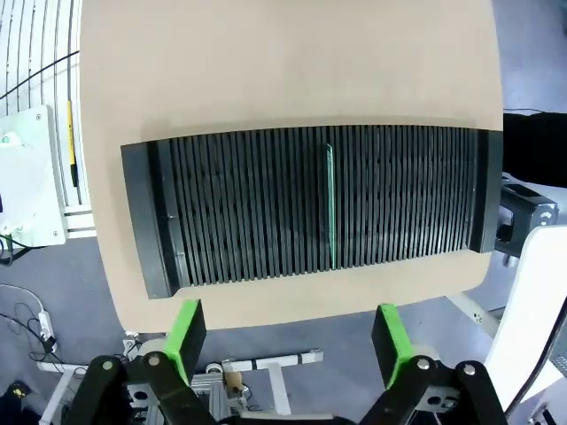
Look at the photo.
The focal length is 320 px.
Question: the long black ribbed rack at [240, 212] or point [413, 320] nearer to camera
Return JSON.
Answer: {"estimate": "long black ribbed rack at [240, 212]"}

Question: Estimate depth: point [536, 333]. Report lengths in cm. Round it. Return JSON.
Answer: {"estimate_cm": 58}

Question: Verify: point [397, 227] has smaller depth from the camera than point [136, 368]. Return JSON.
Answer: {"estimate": false}

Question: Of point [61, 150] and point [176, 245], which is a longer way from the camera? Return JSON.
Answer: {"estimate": "point [61, 150]"}

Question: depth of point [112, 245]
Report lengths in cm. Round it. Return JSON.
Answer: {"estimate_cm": 36}

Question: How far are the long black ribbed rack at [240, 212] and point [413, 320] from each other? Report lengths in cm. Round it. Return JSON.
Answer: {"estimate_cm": 153}

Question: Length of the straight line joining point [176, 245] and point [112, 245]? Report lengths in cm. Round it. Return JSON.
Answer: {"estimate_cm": 10}

